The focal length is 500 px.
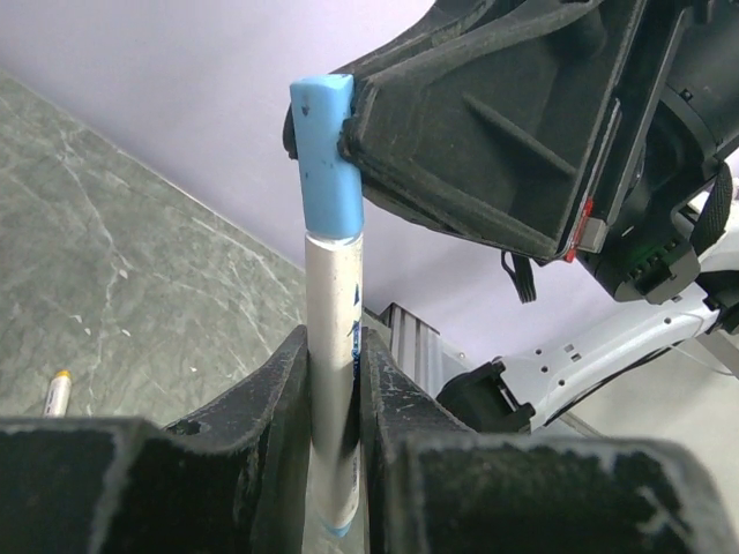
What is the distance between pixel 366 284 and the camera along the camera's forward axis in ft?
2.511

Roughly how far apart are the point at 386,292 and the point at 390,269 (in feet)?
0.135

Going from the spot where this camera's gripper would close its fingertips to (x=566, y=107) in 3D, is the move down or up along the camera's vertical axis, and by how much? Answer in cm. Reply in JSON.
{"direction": "up", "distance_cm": 6.5}

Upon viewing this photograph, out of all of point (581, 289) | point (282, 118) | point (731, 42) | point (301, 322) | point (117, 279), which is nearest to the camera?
point (731, 42)

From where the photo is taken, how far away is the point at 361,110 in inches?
3.48

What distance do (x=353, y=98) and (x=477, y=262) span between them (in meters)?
0.662

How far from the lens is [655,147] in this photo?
9.09 inches

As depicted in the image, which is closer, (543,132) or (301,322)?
(543,132)

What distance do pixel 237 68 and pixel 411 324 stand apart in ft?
1.413

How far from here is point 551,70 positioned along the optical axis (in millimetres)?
135

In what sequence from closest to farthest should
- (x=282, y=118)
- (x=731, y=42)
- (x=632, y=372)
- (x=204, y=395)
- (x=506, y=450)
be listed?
1. (x=506, y=450)
2. (x=731, y=42)
3. (x=204, y=395)
4. (x=282, y=118)
5. (x=632, y=372)

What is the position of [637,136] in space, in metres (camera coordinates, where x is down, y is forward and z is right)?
(-0.042, 0.150, 0.080)

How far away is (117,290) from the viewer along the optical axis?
1.524ft

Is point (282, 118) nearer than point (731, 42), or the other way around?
point (731, 42)

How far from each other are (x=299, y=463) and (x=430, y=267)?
0.655 m

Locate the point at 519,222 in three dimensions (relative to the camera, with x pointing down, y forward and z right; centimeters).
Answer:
(-1.4, 13.2, 3.9)

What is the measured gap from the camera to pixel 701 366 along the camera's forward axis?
992mm

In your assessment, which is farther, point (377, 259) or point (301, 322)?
point (377, 259)

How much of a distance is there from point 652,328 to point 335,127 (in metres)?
0.442

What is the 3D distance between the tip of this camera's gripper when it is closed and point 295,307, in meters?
0.478

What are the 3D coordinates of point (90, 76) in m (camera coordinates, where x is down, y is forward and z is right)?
(-0.265, 0.648, -0.369)

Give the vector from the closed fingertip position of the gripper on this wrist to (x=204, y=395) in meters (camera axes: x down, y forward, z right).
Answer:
(0.087, 0.291, -0.138)

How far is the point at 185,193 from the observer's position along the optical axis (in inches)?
27.56

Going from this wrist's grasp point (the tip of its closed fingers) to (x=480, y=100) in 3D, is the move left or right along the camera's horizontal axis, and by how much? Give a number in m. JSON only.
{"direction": "right", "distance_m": 0.034}

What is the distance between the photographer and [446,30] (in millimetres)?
122

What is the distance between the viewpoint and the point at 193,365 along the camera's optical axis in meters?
0.456

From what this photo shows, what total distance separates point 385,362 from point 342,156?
0.149 ft
